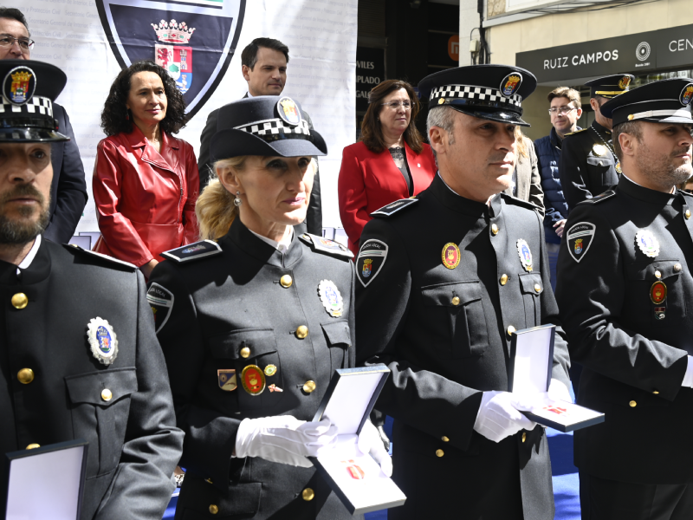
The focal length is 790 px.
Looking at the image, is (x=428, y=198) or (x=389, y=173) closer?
(x=428, y=198)

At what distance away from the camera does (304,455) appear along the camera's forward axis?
1808mm

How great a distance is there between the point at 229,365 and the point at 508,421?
752 millimetres

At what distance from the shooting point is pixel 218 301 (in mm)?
2029

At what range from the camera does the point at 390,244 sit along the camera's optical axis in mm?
2383

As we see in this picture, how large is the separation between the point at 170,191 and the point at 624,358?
95.2 inches

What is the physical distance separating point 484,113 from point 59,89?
3.96 ft

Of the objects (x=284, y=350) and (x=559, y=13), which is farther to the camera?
(x=559, y=13)

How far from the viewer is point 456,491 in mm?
2337

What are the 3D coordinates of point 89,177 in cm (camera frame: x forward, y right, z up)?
(508, -160, 52)

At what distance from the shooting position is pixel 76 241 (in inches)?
181

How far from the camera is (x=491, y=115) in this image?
239 cm

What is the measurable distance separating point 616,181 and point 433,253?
11.8 ft

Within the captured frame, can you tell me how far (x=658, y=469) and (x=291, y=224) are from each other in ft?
5.29

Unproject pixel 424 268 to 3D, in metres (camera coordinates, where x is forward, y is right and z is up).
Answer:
(2.37, 0.23, -0.02)

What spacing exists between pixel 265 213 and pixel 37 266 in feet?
1.97

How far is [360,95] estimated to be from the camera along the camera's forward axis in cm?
1487

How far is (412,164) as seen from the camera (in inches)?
188

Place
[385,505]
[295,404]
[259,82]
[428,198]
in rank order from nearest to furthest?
[385,505], [295,404], [428,198], [259,82]

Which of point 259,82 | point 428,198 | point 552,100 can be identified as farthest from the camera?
point 552,100

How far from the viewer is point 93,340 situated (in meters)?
1.73

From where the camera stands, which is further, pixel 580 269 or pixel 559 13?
pixel 559 13

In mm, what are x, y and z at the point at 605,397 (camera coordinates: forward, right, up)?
(2829, 941, -499)
